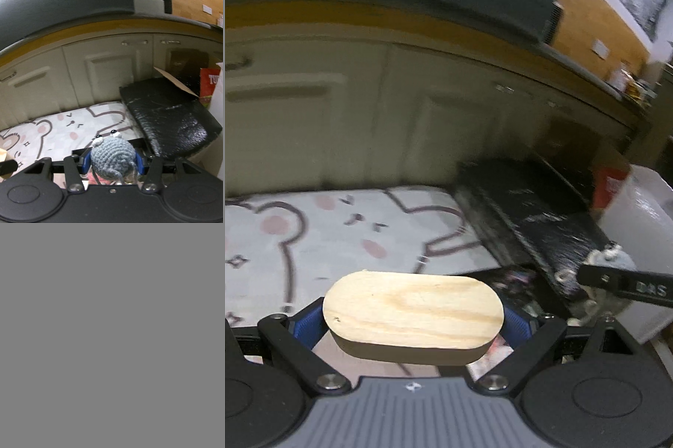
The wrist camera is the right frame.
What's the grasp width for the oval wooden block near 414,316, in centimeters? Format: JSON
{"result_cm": 4.6}
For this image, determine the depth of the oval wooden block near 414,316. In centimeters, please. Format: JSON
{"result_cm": 12.6}
